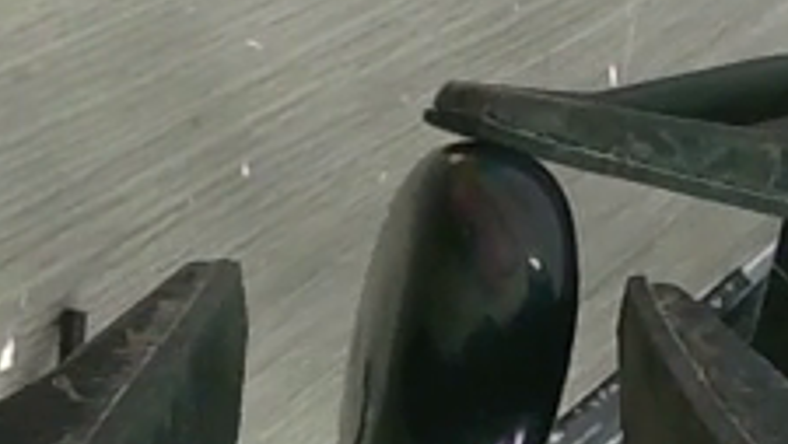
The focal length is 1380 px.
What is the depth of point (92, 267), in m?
0.33
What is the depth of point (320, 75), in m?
0.38
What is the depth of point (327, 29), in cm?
38.0
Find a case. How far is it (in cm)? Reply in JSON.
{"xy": [457, 344], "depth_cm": 14.5}
